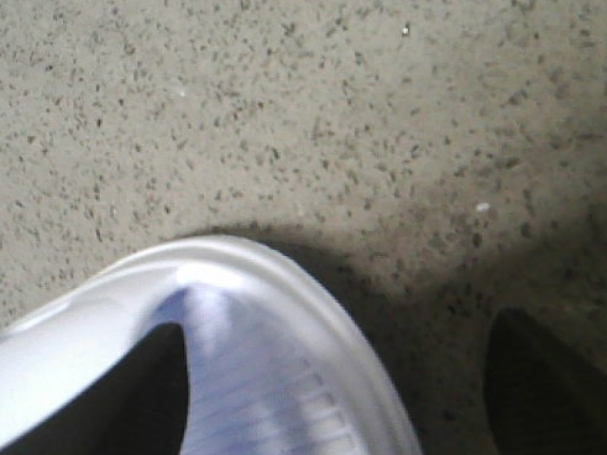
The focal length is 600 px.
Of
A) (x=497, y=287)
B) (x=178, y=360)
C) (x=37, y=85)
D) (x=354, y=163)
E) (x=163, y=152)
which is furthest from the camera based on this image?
(x=37, y=85)

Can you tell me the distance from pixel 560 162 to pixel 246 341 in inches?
3.08

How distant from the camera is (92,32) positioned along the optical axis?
0.665ft

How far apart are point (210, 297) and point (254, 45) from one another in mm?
73

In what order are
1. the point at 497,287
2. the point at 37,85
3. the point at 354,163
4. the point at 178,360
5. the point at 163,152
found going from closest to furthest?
the point at 178,360
the point at 497,287
the point at 354,163
the point at 163,152
the point at 37,85

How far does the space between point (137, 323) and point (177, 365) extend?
0.032 meters

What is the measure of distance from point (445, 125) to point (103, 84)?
116 mm

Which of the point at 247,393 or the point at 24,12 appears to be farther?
the point at 24,12

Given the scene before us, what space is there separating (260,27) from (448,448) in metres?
0.118

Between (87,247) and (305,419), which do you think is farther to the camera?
(87,247)

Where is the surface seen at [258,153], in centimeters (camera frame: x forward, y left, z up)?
(16.4, 1.2, 2.0)

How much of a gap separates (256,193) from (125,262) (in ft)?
0.136

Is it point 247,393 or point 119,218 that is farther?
point 119,218

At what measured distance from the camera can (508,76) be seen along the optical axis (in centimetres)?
13.2

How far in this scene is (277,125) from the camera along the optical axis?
0.162 m

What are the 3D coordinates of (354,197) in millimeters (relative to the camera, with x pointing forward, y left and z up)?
(148, -12, 7)

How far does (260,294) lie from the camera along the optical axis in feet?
0.421

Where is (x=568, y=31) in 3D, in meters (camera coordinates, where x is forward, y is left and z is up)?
(0.126, -0.057, 0.042)

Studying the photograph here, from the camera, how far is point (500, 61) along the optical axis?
0.437 feet

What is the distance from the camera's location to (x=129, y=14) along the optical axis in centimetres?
19.5

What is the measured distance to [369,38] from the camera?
15.1 cm

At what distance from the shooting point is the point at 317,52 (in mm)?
158

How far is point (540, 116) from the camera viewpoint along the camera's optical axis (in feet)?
0.418
